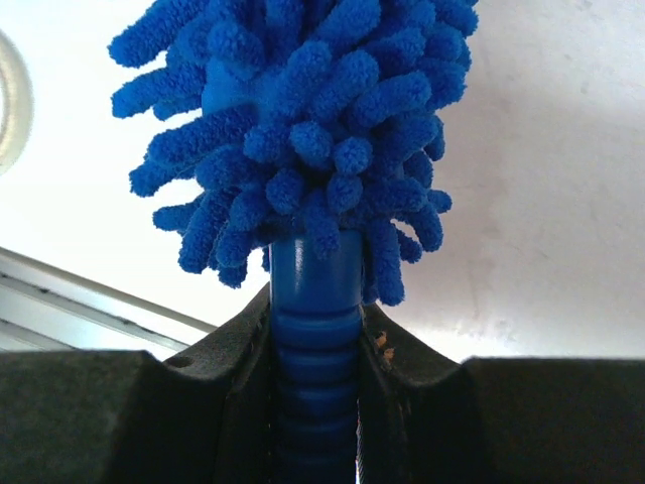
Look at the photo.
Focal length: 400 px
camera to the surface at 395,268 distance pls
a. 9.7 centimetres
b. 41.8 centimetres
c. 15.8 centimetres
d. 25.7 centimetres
a

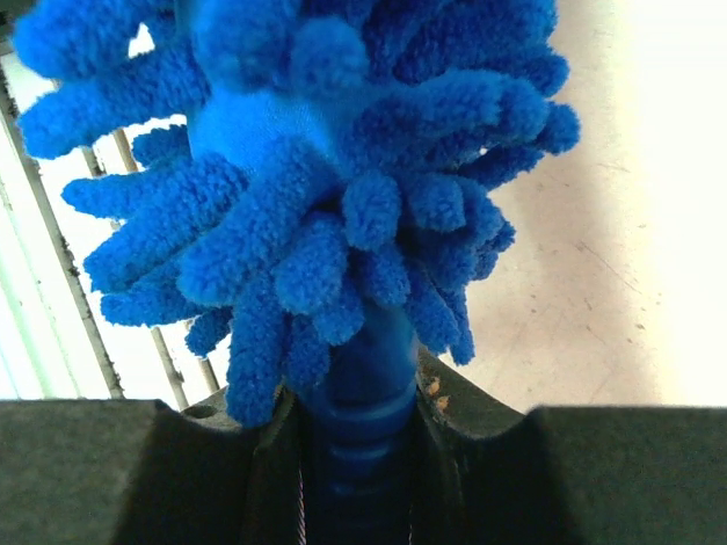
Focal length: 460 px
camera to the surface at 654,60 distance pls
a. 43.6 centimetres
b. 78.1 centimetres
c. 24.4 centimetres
c

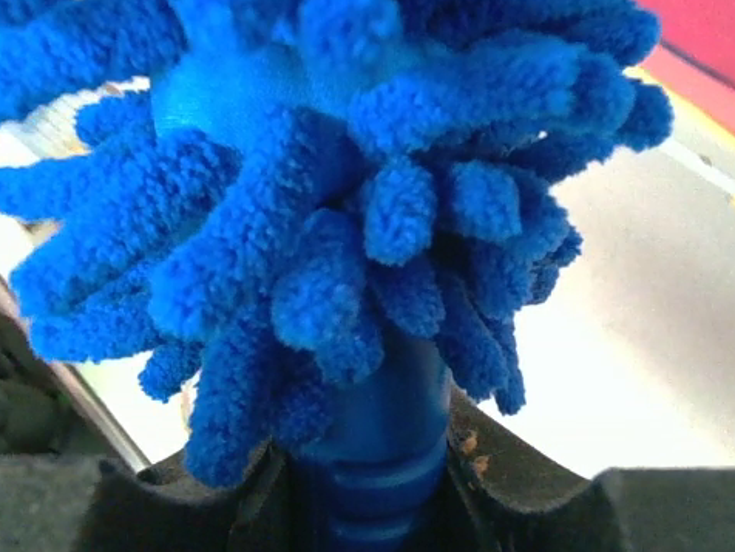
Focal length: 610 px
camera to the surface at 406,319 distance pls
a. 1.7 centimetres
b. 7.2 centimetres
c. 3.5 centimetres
b

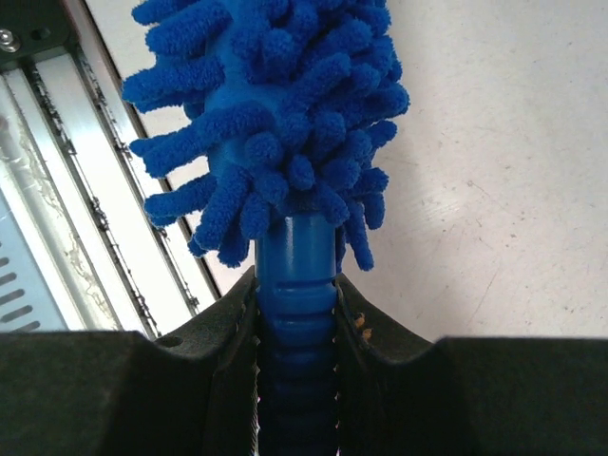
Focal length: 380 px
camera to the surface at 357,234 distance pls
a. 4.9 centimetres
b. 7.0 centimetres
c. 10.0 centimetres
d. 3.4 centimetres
c

